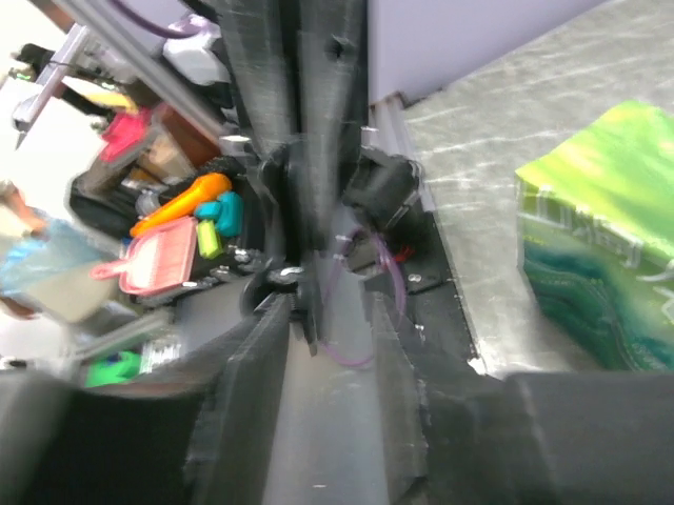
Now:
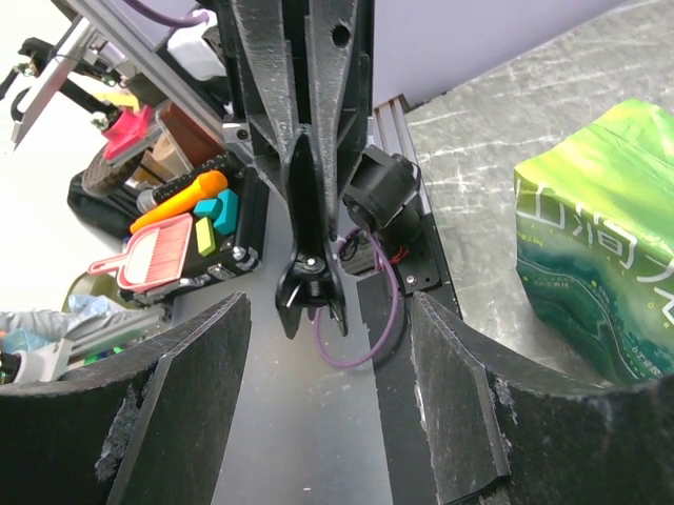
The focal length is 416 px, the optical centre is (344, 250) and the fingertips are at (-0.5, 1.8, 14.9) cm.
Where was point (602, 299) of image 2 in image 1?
[604, 297]
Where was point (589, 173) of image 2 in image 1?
[589, 174]
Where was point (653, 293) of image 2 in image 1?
[653, 291]
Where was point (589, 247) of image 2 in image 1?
[590, 247]
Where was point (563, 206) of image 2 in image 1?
[564, 209]
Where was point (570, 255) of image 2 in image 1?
[572, 254]
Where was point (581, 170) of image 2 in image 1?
[582, 172]
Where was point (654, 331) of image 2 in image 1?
[654, 328]
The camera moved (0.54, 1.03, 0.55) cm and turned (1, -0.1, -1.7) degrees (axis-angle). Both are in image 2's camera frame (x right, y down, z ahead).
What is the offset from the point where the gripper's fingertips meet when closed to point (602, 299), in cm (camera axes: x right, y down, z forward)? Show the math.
In image 1: (604, 297)
Lens distortion: small, but there's too little parallax to triangulate reliably
Depth by eye ≈ 30.2 cm
Right of the camera ≈ 19.0 cm
Down from the camera ≈ 3.6 cm
Offset = (right, down, depth) - fingertips = (19.0, 3.6, 30.2) - (-0.5, 1.8, 14.9) = (19.5, 1.8, 15.3) cm
Between the fingers? no
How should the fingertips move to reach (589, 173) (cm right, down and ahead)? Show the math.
In image 1: (589, 174)
Lens distortion: small
Without the rotation = (589, 174) rotated by (-1, 0.1, 1.7) degrees = (591, 189)
Parallax in y = 189 - 173 = 16 px
Pixels from centre = 189 - 250 = -61 px
Depth = (focal length × move down - pixels from centre × move ahead) / parallax = (416 × 1.03 - (-61) × 0.55) / 16 = (428.48 - (-33.55)) / 16 = 462.03 / 16 = 28.9 cm
Right of the camera ≈ 17.2 cm
Down from the camera ≈ -5.4 cm
Offset = (right, down, depth) - fingertips = (17.2, -5.4, 28.9) - (-0.5, 1.8, 14.9) = (17.7, -7.2, 14.0) cm
Between the fingers? no
